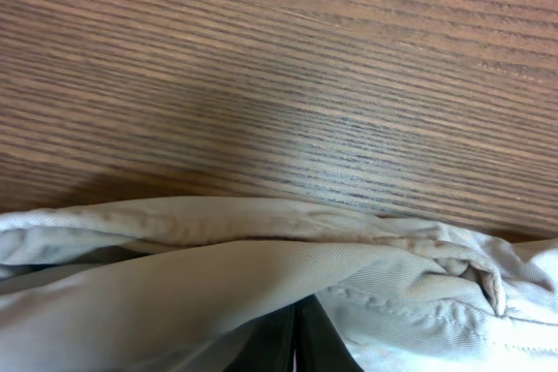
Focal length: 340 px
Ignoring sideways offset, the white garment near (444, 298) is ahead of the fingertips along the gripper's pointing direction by 0.030 meters.
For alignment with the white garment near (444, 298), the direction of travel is right.
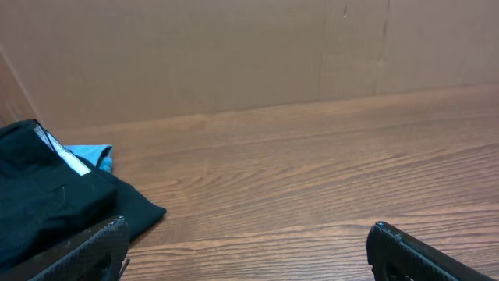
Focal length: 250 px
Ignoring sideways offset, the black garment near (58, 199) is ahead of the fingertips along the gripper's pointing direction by 0.142 meters.
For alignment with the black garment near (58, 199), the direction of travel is left.
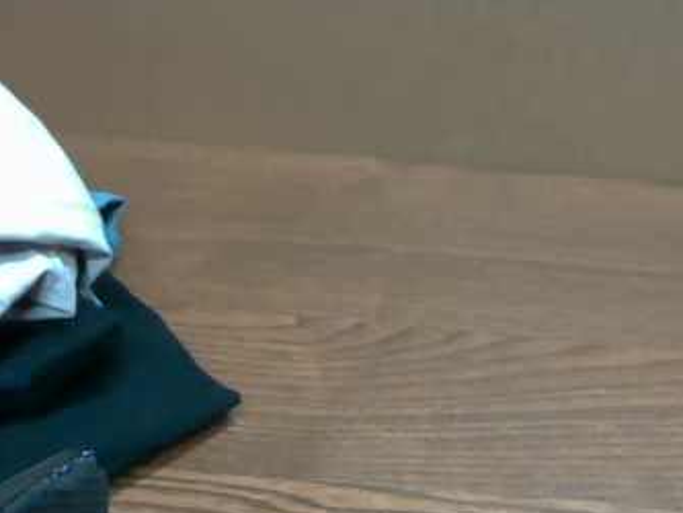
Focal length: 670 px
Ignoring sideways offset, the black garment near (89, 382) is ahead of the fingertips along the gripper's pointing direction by 0.166 meters.
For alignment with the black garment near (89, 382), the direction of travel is left.
